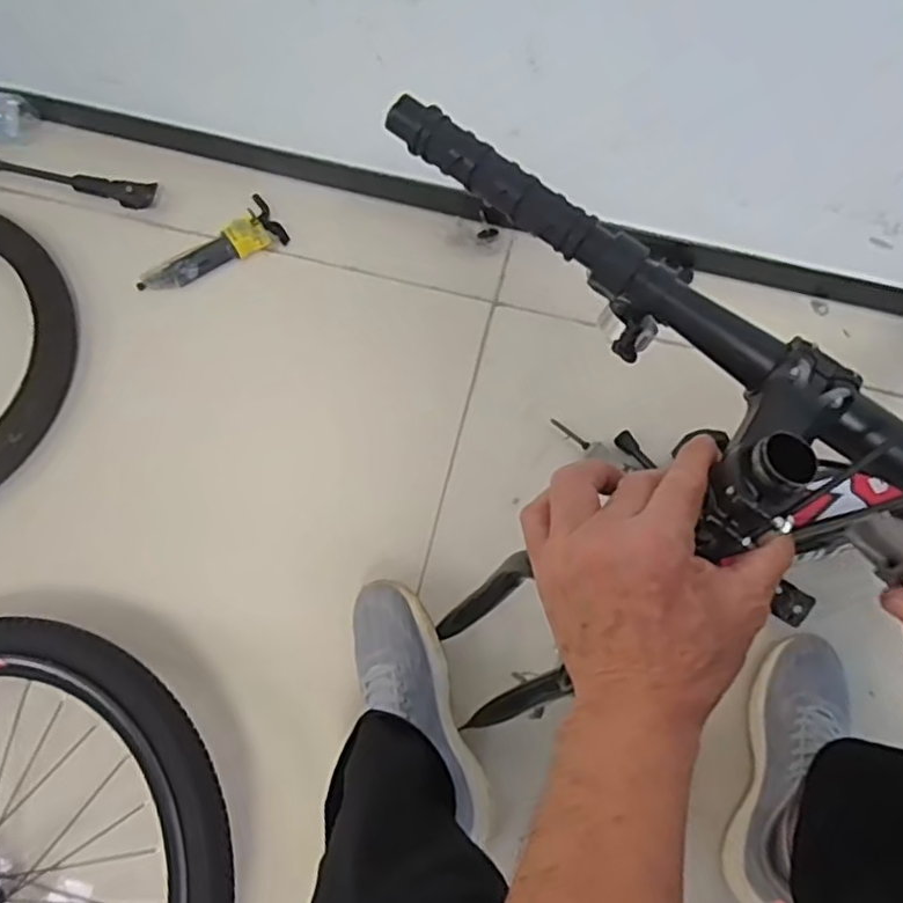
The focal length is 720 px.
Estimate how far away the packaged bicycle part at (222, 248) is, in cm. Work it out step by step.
Endpoints: (137, 289), (262, 197)
Physical size ≈ 21.4 cm
Size in the image = sqrt((262 - 137)^2 + (289 - 197)^2) = 155 px
Distance = focal length * physical size / size in the image = 720 * 21.4 / 155 = 99.4 cm
